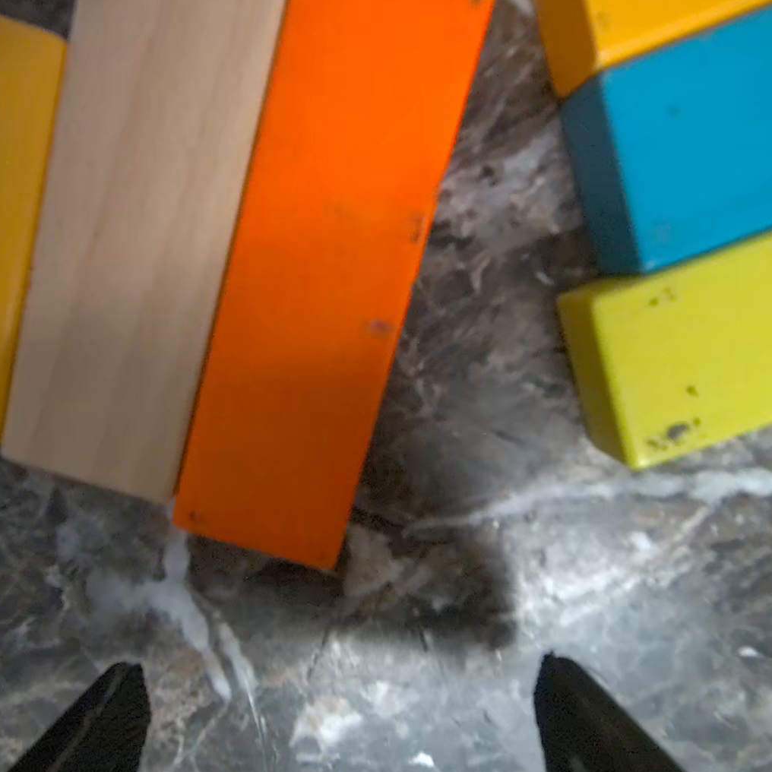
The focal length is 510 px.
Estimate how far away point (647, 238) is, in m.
0.079
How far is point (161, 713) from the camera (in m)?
0.108
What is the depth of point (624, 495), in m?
0.101
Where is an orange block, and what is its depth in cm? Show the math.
Pixel: (384, 27)
Edge pixels: (237, 227), (414, 275)
Size in the image = √((414 − 237)² + (275 − 227)²) = 183 px
Real size ≈ 2.9 cm
Depth = focal length × real size / size in the image = 510 × 2.9 / 183 = 8.1 cm
